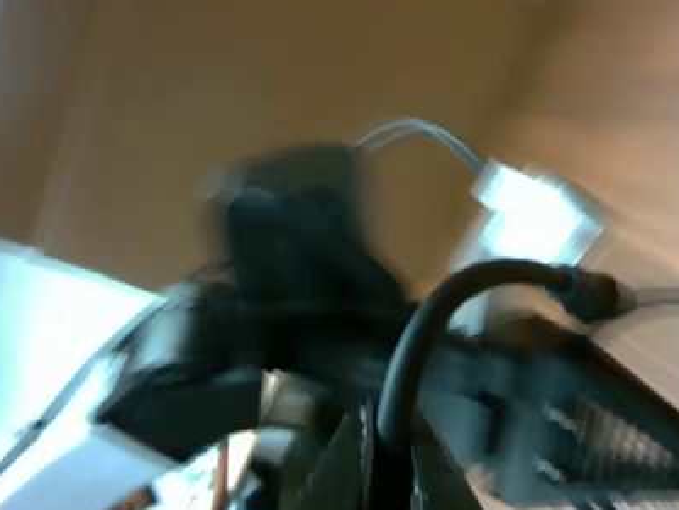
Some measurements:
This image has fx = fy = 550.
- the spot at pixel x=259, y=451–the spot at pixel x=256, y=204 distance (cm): 260.6
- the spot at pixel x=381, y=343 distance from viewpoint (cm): 24.5
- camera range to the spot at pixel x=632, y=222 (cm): 51.3
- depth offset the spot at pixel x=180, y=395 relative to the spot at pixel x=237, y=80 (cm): -56.6
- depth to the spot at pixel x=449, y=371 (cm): 20.2
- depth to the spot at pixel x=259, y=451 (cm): 264.1
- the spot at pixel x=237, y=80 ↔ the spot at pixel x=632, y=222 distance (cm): 58.2
